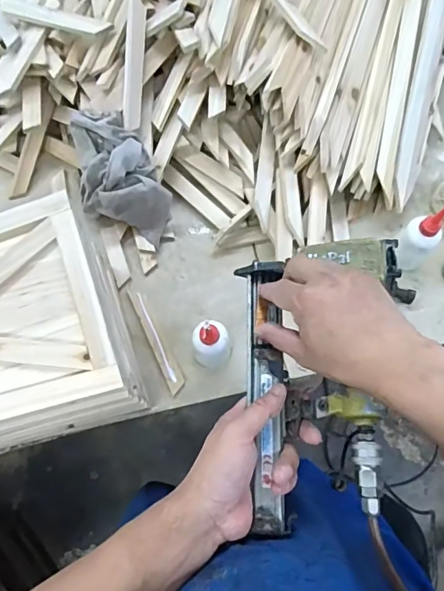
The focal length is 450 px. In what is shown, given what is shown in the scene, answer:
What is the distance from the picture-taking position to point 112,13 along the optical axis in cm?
75.1

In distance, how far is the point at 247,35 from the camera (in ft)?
2.575

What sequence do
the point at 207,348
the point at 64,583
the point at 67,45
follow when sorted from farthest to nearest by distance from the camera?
the point at 67,45
the point at 207,348
the point at 64,583

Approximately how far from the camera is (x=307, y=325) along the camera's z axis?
361 millimetres

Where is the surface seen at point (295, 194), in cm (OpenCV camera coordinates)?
(12.2, -16.2, 76.8)

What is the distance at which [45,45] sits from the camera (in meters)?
0.756

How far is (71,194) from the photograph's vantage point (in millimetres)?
826

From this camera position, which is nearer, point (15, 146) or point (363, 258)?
point (363, 258)

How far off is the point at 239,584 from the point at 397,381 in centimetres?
19.1

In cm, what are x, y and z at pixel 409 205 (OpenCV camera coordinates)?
(32.6, -15.2, 80.6)

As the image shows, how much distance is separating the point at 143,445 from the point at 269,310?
3.369ft

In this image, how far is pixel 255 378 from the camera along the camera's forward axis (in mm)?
416

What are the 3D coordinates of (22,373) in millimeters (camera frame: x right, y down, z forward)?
(-231, 92, 517)

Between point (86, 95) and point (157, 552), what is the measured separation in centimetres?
69.7

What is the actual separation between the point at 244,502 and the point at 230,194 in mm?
581

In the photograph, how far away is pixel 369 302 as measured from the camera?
36.0 centimetres

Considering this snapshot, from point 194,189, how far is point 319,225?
0.755ft

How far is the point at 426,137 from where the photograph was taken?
0.816 meters

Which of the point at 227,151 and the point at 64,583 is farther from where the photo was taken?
the point at 227,151

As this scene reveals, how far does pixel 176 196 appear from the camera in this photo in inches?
32.89

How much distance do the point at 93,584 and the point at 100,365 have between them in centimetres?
23.2

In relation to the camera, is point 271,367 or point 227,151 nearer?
point 271,367

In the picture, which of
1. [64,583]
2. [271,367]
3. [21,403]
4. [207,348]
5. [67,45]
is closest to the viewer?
[64,583]
